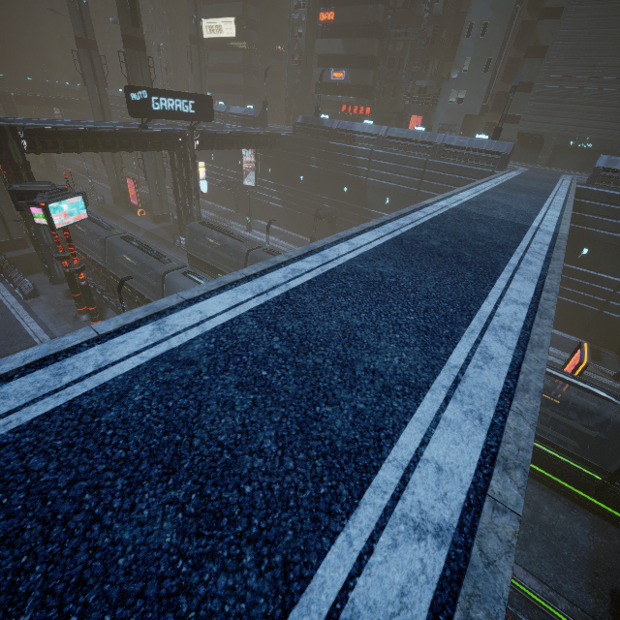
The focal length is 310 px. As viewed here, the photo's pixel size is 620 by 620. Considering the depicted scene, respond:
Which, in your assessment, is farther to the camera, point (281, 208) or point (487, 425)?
point (281, 208)

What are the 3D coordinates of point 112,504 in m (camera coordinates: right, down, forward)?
(-1.52, 1.50, 2.39)

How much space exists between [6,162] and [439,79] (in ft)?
156

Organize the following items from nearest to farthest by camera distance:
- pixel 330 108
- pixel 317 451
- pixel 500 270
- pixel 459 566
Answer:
pixel 459 566 → pixel 317 451 → pixel 500 270 → pixel 330 108

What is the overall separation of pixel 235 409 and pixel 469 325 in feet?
12.9

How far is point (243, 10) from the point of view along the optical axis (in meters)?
48.5

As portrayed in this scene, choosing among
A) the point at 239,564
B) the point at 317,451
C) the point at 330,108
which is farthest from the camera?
the point at 330,108

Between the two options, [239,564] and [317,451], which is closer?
[239,564]

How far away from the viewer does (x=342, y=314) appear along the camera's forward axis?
16.3 feet

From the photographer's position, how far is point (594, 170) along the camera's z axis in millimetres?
23516

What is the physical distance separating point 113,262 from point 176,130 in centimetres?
1316

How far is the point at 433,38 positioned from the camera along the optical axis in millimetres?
37312

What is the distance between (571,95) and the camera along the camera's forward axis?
30.0 meters

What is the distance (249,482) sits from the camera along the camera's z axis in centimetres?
263

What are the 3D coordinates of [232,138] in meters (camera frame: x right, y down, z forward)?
(-8.39, -18.74, 33.78)

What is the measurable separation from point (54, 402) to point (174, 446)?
1376 mm

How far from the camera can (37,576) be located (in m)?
2.00

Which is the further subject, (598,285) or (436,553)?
(598,285)

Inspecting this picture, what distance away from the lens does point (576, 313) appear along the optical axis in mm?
27344

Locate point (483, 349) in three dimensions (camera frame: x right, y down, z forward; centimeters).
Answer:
(256, 58, 457)

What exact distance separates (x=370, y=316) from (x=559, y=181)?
89.8 feet

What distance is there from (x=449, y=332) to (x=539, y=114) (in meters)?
40.2

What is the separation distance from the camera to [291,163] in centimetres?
3953
